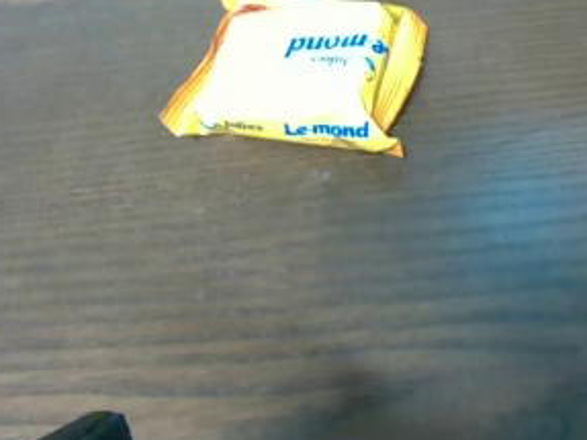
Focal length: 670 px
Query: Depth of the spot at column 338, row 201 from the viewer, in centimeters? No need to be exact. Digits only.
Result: 22
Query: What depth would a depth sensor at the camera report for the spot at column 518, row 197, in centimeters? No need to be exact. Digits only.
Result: 21
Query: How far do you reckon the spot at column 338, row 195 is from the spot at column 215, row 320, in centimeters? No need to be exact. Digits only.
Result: 6
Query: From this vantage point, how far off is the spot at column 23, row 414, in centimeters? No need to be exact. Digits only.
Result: 21
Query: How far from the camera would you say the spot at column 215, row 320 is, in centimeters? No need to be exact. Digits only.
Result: 21
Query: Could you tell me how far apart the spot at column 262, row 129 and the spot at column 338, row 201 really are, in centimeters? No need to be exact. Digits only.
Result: 4
